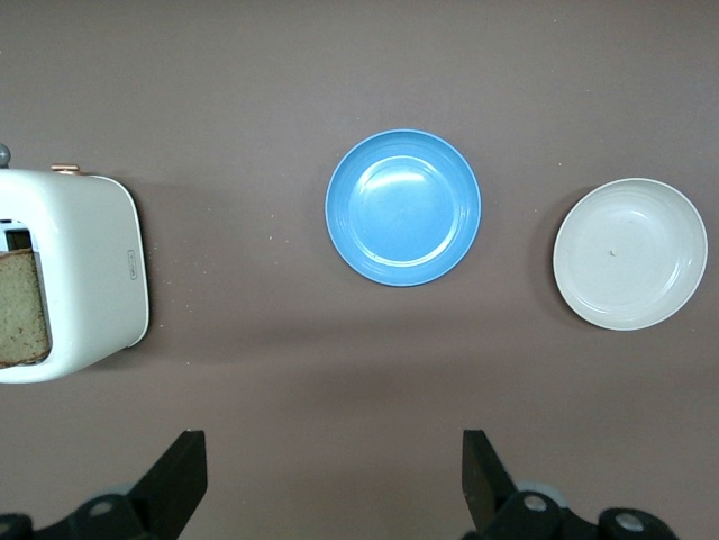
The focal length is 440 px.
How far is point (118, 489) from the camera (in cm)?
64.2
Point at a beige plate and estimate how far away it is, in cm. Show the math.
Pixel: (629, 253)
Edges: (629, 178), (629, 330)
Size in pixels = 330 − 178 = 152 px
Real size ≈ 19.7 cm
Depth = focal length × real size ÷ size in pixels = 440 × 19.7 ÷ 152 = 57.0 cm
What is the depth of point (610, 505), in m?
0.626
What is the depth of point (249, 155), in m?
0.573
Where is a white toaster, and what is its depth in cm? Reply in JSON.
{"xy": [79, 275], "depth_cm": 45.5}
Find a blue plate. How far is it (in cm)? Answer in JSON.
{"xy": [402, 208], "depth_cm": 56.9}
